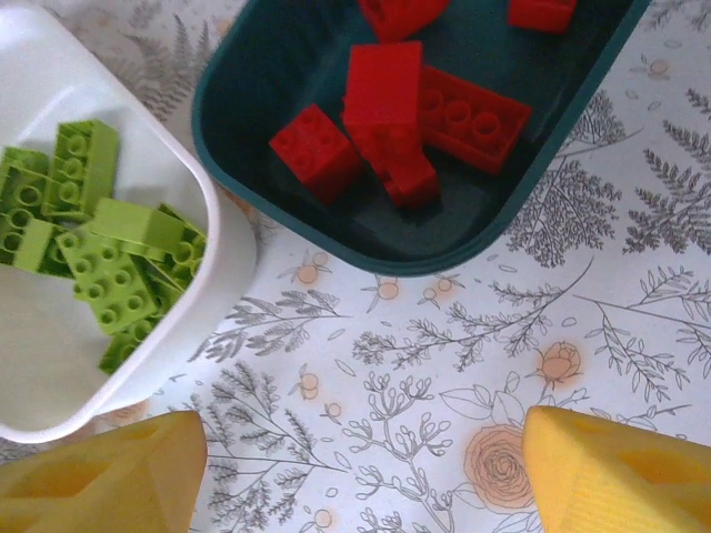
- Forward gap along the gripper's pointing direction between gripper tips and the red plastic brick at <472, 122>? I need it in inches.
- Approximately 6 inches
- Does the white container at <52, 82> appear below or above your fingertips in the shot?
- Above
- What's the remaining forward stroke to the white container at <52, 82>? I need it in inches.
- Approximately 10 inches
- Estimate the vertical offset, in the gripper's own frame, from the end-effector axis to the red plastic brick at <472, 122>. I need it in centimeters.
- Up: 5 centimeters
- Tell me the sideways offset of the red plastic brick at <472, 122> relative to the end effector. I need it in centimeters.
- Right: 6 centimeters
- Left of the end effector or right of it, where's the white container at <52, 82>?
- Left
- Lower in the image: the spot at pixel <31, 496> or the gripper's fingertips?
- The spot at pixel <31, 496>
